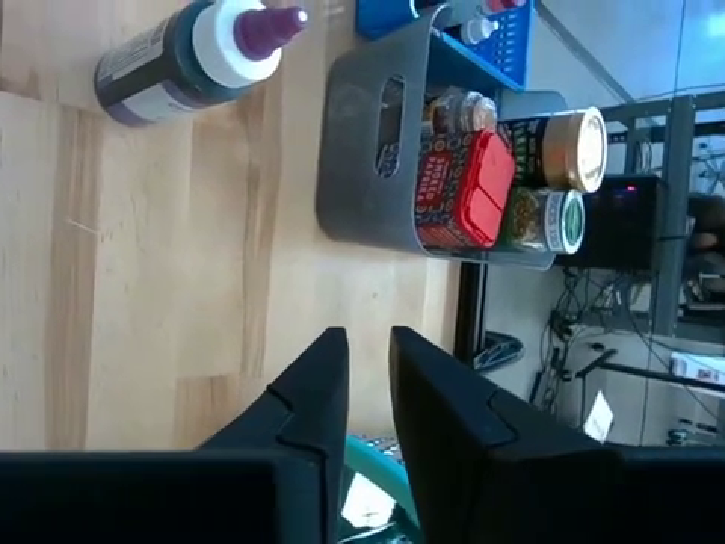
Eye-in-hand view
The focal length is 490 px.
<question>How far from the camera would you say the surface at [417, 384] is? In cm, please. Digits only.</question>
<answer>8.4</answer>
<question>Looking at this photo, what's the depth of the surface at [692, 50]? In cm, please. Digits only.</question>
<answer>419.4</answer>
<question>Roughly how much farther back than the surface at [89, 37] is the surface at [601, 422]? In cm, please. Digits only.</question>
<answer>279.0</answer>
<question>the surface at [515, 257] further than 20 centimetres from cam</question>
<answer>yes</answer>
